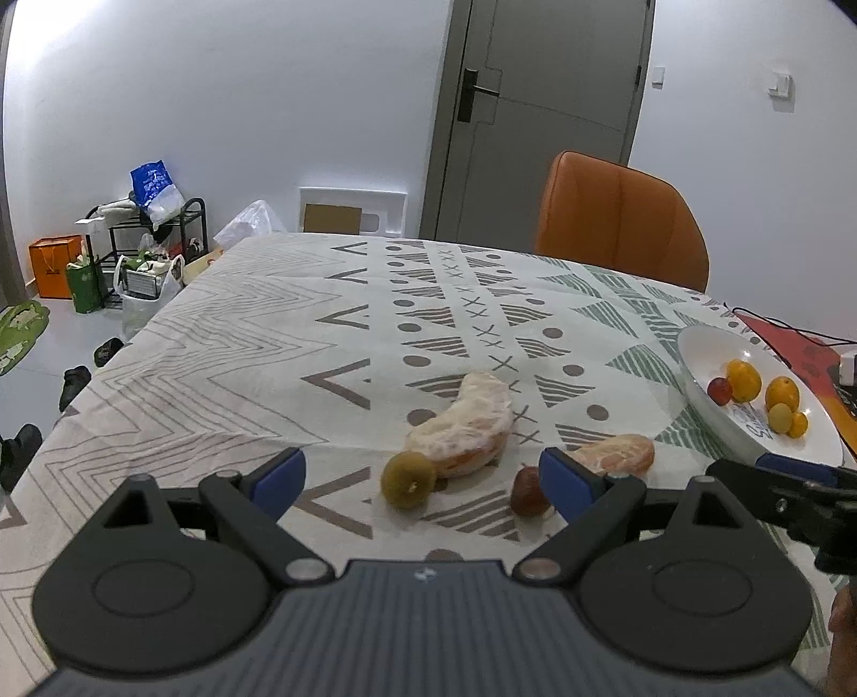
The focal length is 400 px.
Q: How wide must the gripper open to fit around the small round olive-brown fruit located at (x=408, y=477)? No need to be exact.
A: 27 mm.
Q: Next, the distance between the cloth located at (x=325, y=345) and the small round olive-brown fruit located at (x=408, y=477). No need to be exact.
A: 136 mm.
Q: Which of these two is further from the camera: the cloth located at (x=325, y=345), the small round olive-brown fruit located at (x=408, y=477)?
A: The cloth.
